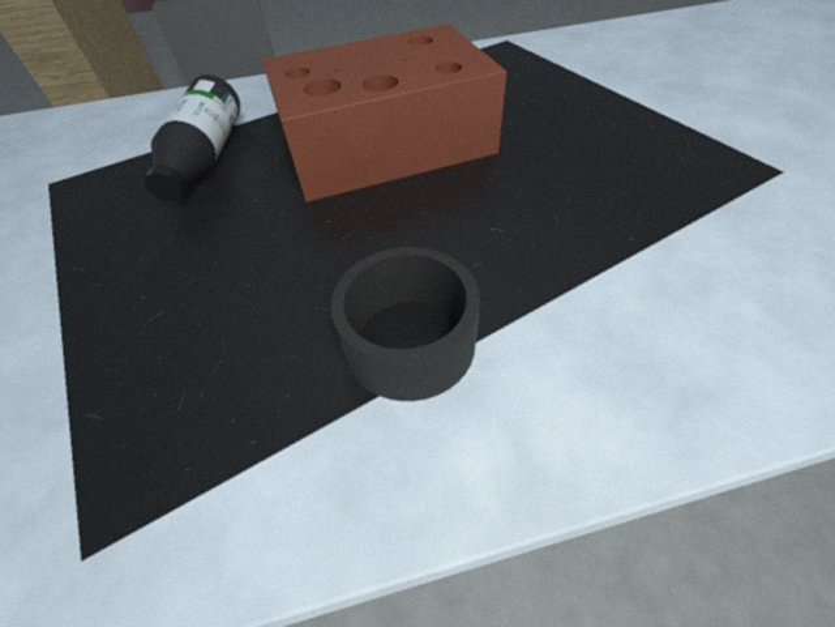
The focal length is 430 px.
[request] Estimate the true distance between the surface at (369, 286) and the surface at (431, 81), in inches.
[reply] 8.1
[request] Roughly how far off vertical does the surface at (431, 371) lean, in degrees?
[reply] 0
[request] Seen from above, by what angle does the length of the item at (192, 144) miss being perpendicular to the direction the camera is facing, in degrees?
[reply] 90
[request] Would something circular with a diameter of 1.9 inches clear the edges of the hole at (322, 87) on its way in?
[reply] no
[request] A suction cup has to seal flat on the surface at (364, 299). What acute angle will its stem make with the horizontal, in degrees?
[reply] 0
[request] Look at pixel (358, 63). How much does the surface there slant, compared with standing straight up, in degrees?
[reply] 90
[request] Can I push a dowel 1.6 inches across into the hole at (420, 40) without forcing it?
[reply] no
